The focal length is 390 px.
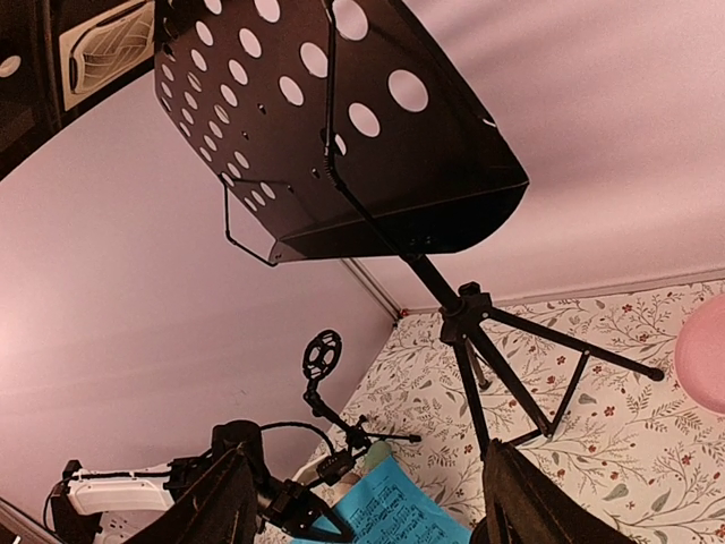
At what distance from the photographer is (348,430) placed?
0.678 metres

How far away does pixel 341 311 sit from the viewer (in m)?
1.022

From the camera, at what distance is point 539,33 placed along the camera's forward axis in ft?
1.326

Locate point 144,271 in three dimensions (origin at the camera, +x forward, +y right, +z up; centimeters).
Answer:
(73.8, -47.1, -0.4)

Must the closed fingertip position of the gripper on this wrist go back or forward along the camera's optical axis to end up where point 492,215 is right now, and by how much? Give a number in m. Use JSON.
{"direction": "forward", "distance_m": 0.070}

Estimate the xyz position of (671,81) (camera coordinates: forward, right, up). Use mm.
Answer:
(337, 385, 237)

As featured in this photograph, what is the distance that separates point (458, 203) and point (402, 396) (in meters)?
0.673

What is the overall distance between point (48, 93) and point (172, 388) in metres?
2.789

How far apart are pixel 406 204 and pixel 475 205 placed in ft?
0.199

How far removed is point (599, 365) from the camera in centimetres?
51.0

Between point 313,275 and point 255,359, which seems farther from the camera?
point 313,275

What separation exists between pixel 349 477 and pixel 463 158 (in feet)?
2.114

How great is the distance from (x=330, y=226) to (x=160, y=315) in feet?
1.975

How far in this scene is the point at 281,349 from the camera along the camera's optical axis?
0.908m

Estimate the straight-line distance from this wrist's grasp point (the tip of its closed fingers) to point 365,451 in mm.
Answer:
664

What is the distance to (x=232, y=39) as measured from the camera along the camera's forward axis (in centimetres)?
21.5

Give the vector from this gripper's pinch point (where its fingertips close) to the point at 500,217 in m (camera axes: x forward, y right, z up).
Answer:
(0.065, 0.057, 0.075)

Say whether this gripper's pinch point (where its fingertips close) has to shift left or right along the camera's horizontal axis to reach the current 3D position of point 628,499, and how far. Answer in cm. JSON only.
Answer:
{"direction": "right", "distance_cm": 31.6}

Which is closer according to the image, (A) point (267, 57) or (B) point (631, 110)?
(A) point (267, 57)

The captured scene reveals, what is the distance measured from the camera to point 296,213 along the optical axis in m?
0.375

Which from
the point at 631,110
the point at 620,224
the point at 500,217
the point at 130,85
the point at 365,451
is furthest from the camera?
the point at 130,85

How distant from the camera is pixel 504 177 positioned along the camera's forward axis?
16.0 centimetres

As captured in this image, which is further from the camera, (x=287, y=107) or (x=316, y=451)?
(x=316, y=451)

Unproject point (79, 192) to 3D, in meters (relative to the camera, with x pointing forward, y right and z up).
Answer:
(0.663, -0.611, 0.167)

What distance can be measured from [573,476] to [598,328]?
0.262 metres

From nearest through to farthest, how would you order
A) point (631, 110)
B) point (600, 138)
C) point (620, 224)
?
point (631, 110), point (600, 138), point (620, 224)

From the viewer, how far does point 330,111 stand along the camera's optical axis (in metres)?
0.206
